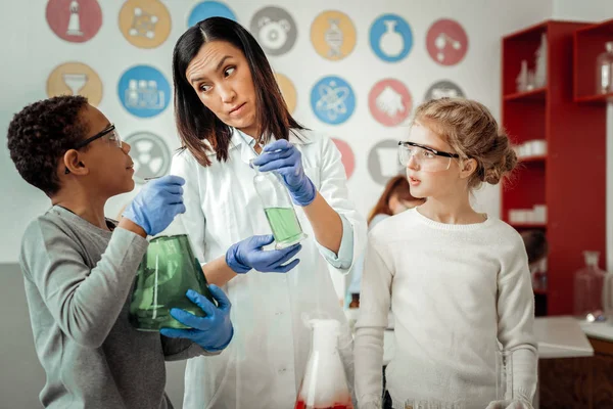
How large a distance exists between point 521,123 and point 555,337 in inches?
85.3

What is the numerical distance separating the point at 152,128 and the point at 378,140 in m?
1.42

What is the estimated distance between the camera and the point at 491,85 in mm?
4383

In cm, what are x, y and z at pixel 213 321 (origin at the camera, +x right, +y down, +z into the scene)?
(-15, 19, 105)

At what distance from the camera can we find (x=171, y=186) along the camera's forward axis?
107cm

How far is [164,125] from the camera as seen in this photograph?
367 centimetres

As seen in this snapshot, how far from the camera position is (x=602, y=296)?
3617 millimetres

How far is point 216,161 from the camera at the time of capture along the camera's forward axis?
59.6 inches

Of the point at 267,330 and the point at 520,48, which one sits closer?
the point at 267,330

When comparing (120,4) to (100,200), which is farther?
(120,4)

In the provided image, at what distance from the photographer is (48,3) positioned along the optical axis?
342 cm

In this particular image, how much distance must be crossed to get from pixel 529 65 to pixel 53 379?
4.02 m

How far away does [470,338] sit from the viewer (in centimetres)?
126

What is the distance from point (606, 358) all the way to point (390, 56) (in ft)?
7.23

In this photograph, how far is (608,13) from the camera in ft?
12.7

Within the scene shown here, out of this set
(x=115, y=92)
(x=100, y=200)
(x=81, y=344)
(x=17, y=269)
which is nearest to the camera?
(x=81, y=344)

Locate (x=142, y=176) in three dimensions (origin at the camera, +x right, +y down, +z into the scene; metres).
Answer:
(-0.92, -0.16, 3.60)

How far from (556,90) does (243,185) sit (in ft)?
9.56

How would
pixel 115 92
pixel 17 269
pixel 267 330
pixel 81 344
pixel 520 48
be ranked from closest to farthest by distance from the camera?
pixel 81 344
pixel 267 330
pixel 17 269
pixel 115 92
pixel 520 48

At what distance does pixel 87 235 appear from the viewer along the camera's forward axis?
1.09 metres

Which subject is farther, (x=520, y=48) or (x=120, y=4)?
(x=520, y=48)

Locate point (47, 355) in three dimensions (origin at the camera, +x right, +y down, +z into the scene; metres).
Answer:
(-0.43, 0.25, 1.05)

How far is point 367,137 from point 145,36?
1480 mm
